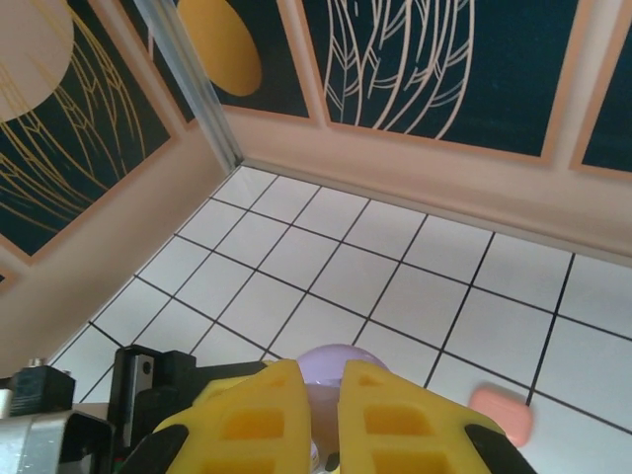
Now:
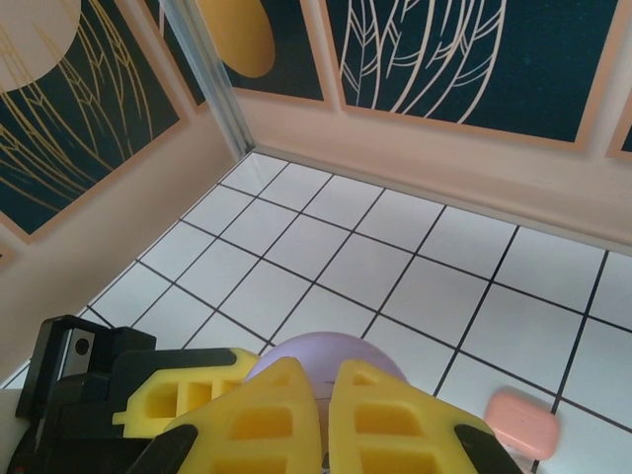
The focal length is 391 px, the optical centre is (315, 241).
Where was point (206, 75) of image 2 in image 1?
[195, 94]
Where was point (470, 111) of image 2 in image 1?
[446, 128]
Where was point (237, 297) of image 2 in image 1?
[235, 309]
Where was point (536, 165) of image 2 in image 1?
[508, 177]
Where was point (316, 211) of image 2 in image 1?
[306, 223]
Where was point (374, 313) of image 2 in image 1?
[364, 319]
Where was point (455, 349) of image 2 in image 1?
[440, 350]
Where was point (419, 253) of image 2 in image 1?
[404, 261]
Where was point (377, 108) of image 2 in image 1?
[360, 124]
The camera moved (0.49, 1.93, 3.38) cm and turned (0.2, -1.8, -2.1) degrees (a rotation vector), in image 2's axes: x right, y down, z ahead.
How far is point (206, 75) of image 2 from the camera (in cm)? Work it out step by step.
Same point in image 1: (195, 94)
Lens distortion: small
Without the rotation = (195, 94) rotated by (-0.2, 1.8, 2.1) degrees = (214, 93)
Disparity in y = 93 - 75 = 18 px
Pixels from centre = 93 - 241 = -148 px
Depth = (focal length * move down - pixels from centre * move ahead) / disparity = (391 * 1.93 - (-148) * 3.38) / 18 = (754.63 - (-500.24)) / 18 = 1254.87 / 18 = 69.7 cm
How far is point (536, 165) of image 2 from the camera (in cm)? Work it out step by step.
Same point in image 1: (508, 177)
Lens distortion: small
Without the rotation = (508, 177) rotated by (-0.2, 1.8, 2.1) degrees = (526, 185)
Disparity in y = 185 - 165 = 20 px
Pixels from centre = 185 - 241 = -56 px
Depth = (focal length * move down - pixels from centre * move ahead) / disparity = (391 * 1.93 - (-56) * 3.38) / 20 = (754.63 - (-189.28)) / 20 = 943.91 / 20 = 47.2 cm
